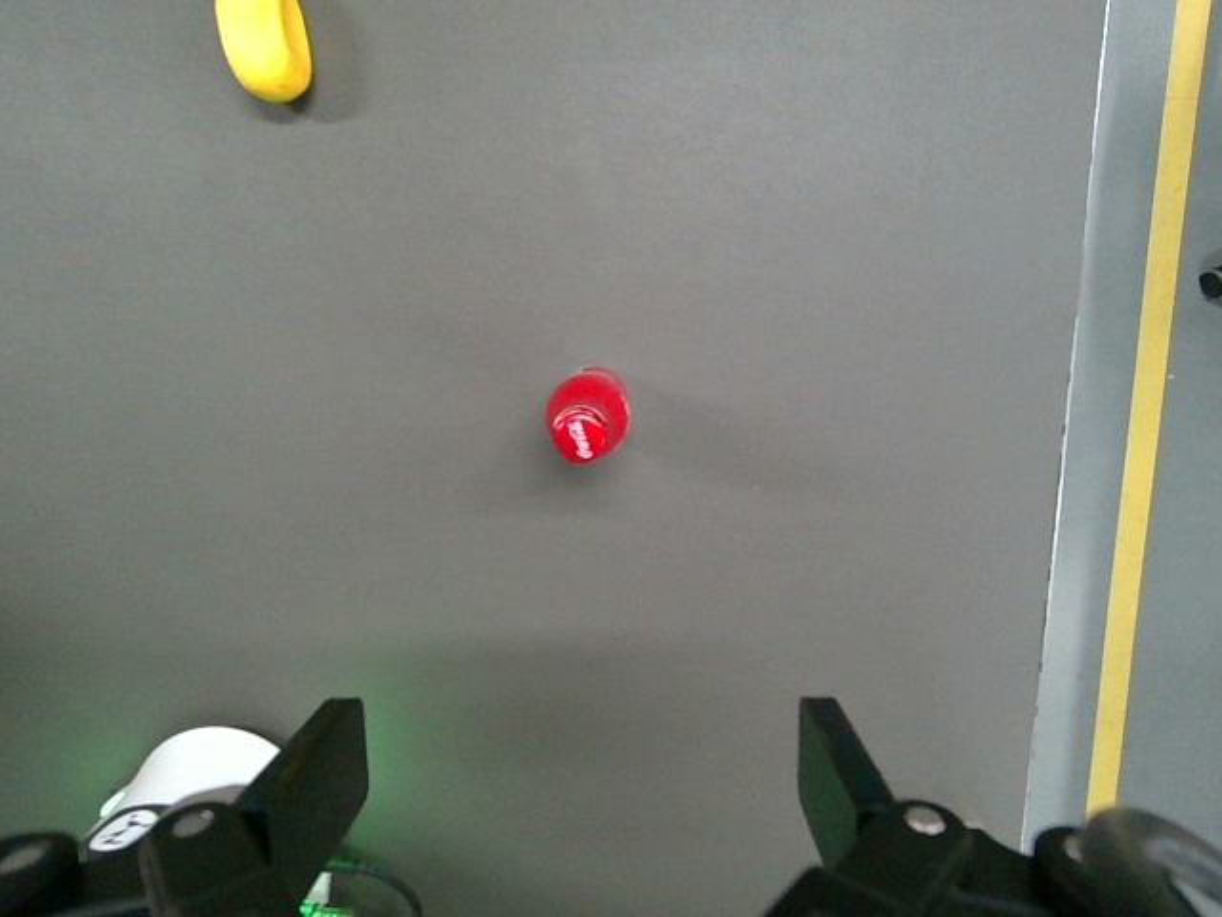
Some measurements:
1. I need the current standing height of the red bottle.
~0.148 metres.
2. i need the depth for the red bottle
~0.414 metres.
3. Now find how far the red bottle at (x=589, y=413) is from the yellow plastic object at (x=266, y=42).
~0.322 metres.
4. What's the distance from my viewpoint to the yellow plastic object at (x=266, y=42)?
~0.465 metres.
